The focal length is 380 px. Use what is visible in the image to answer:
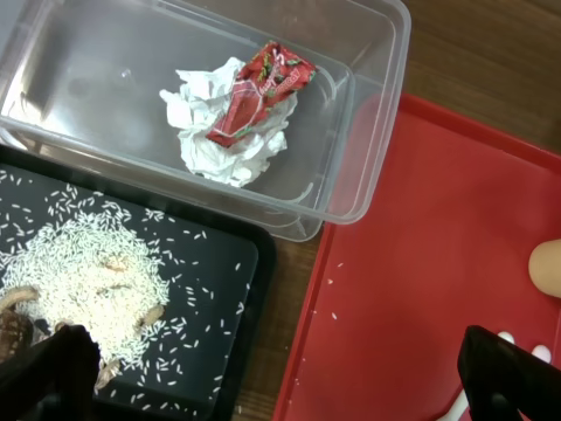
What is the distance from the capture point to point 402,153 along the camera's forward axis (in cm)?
39.4

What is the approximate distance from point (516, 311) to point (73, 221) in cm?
44.3

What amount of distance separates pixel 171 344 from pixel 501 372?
0.970 feet

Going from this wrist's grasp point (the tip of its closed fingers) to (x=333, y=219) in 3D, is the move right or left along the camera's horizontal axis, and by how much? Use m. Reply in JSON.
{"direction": "right", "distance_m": 0.039}

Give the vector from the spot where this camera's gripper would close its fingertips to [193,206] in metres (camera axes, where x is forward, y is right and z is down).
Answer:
(0.232, -0.074, -0.038)

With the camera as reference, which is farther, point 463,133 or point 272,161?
point 463,133

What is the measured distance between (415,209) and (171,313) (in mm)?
257

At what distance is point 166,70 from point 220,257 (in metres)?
0.182

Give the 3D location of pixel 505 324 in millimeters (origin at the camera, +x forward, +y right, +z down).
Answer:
(393, 235, 119)

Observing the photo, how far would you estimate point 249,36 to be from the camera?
372mm

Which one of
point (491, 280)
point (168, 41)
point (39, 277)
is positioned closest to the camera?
point (39, 277)

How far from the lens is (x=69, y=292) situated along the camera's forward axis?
1.029 ft

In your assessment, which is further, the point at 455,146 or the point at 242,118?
the point at 455,146

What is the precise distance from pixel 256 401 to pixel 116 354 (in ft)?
0.419

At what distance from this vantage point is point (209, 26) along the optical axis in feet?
1.206

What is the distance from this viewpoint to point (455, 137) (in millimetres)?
409

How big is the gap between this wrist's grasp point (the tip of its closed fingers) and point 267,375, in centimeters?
27.0

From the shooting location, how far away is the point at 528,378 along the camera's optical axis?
0.227ft

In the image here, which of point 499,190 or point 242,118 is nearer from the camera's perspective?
point 242,118

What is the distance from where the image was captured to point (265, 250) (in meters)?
0.343

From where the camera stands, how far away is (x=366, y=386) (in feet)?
1.166

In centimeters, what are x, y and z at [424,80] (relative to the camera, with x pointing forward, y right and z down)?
(41.5, 15.8, -14.3)

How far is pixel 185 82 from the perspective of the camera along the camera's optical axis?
35.7 cm

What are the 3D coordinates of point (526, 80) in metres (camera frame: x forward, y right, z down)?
(0.443, 0.289, -0.153)

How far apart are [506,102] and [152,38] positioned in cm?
39.0

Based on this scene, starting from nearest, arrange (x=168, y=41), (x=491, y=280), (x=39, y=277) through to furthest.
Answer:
(x=39, y=277) < (x=168, y=41) < (x=491, y=280)

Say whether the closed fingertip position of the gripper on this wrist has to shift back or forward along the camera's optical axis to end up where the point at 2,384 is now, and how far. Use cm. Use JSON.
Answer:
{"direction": "back", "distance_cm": 3.0}
